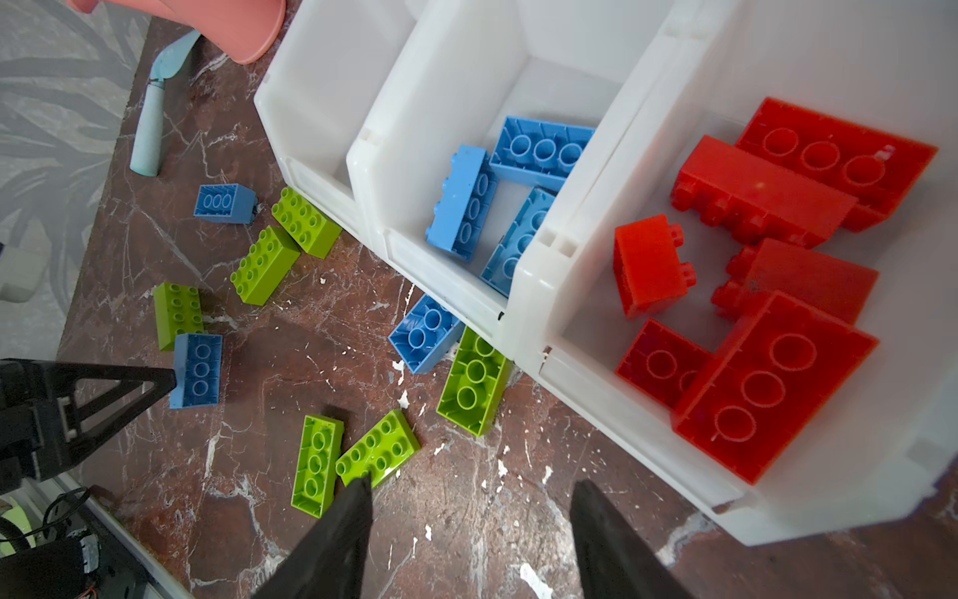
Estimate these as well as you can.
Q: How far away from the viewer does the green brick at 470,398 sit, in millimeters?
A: 211 millimeters
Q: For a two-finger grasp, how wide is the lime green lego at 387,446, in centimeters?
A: 3.1 centimeters
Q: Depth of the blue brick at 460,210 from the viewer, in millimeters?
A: 210 millimeters
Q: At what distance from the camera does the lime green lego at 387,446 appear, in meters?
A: 0.237 meters
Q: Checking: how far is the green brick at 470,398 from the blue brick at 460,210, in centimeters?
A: 10.9 centimeters
